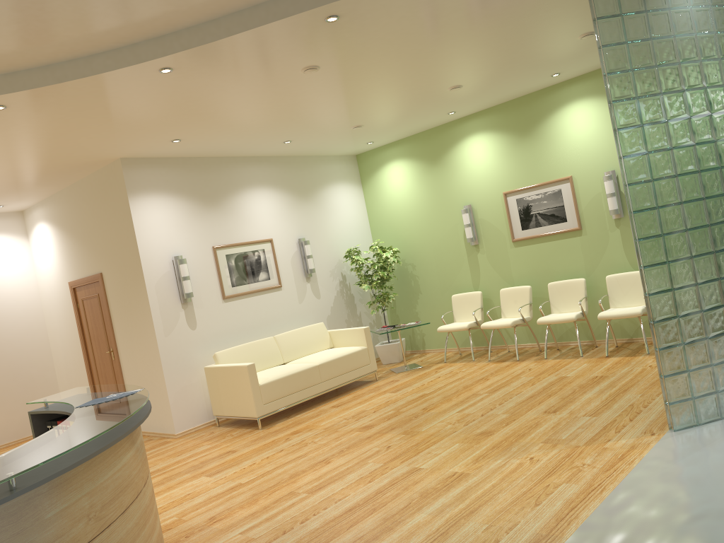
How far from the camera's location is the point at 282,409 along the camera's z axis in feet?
23.8

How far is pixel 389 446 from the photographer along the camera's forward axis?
17.9ft

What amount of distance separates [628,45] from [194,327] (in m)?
5.63

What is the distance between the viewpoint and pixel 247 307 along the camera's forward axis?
27.4 ft

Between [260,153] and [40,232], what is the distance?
3498mm

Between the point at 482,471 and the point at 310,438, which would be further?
the point at 310,438

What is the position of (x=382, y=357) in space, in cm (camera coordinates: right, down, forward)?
(31, 131, 956)

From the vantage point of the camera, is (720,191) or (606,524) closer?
(606,524)

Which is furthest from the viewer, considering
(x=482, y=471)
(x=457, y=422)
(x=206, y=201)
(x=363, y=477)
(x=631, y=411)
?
(x=206, y=201)

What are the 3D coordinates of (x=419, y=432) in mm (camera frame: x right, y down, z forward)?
(524, 1464, 5706)

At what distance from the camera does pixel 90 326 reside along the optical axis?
8506 mm

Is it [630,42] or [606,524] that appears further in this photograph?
[630,42]

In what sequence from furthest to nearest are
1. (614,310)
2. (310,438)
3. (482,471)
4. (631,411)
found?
1. (614,310)
2. (310,438)
3. (631,411)
4. (482,471)

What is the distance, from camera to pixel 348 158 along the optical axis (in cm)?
1017

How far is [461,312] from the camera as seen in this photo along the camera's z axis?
911 cm

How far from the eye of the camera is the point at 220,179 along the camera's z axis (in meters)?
8.30

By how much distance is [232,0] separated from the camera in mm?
4171

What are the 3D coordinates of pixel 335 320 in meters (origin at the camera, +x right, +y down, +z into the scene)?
(-0.40, 0.74, 9.49)

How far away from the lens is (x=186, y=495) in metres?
5.22

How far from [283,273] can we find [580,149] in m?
4.28

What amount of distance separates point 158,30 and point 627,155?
3.44 metres

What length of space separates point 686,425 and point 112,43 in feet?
16.2

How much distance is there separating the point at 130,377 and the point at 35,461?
19.3ft
